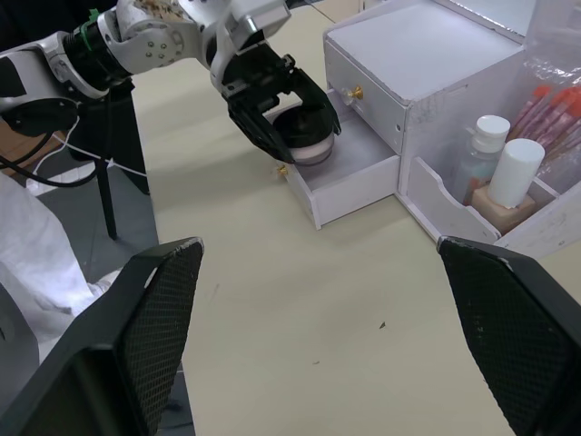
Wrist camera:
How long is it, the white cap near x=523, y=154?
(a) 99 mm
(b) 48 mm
b
